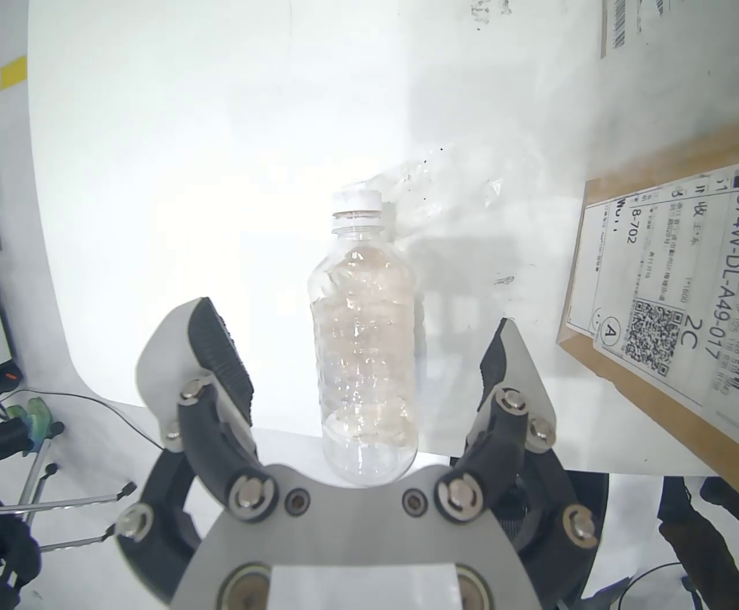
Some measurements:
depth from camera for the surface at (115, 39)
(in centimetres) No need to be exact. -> 19 centimetres
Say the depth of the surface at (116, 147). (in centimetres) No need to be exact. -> 21 centimetres
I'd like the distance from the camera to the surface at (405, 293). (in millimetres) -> 176 millimetres
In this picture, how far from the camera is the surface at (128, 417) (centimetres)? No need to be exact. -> 114 centimetres
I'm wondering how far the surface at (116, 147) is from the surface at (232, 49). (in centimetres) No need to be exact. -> 13 centimetres
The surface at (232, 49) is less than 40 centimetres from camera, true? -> Yes
